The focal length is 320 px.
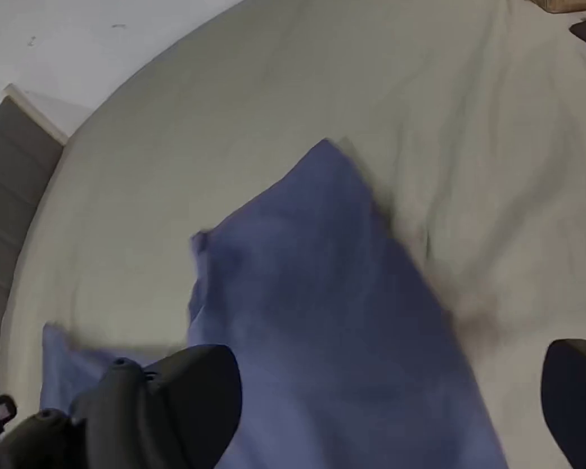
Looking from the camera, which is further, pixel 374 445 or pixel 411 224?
pixel 411 224

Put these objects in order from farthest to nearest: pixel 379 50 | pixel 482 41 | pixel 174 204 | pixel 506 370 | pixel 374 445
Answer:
pixel 174 204
pixel 379 50
pixel 482 41
pixel 374 445
pixel 506 370

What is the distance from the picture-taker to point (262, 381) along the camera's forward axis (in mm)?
211

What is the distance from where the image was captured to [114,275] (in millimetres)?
378

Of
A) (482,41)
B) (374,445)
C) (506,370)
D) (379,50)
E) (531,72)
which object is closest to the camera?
(506,370)

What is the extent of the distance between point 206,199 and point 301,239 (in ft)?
0.456

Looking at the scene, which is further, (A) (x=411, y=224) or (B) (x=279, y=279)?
(B) (x=279, y=279)

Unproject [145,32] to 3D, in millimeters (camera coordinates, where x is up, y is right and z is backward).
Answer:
(586, -501, -815)

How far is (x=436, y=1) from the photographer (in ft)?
1.006

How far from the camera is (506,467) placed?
11.4cm

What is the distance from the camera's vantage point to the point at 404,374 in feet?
0.542

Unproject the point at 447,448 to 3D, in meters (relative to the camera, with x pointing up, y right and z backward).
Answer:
(-0.119, 0.073, -0.135)

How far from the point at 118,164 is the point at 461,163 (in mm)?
566

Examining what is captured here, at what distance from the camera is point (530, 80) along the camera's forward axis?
193 millimetres

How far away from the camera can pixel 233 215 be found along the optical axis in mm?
293

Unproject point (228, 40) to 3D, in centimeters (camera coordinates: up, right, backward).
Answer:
(37.6, -15.1, -56.5)

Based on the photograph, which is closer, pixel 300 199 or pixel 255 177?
pixel 300 199

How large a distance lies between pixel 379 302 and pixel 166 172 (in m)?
0.337

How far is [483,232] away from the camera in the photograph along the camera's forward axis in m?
0.172

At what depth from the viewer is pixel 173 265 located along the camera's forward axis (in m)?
0.316

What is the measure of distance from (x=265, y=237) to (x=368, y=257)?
0.088 metres

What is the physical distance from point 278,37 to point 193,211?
31.0 cm

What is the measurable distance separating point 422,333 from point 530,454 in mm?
96
